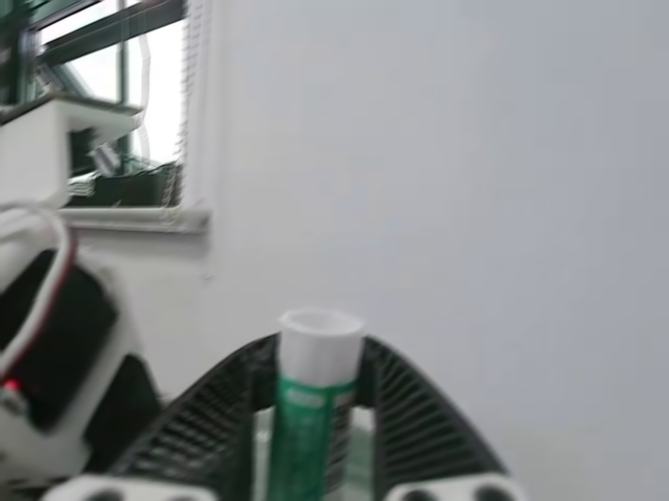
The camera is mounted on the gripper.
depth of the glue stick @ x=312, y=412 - 112 mm
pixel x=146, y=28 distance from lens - 966 mm
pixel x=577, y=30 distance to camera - 361 mm
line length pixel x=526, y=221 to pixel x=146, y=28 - 909 mm
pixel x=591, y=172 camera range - 360 mm
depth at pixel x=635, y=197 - 344 mm
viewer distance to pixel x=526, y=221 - 387 mm
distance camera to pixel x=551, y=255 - 376 mm
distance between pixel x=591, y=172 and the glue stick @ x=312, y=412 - 331 mm
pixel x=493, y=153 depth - 402 mm
